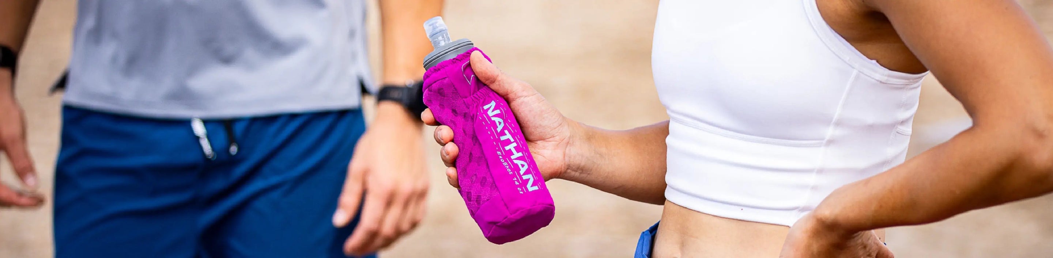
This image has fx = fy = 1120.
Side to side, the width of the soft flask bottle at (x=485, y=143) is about 7 cm.
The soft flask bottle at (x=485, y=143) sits 114 cm from the camera.
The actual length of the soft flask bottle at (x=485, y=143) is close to 24 cm.
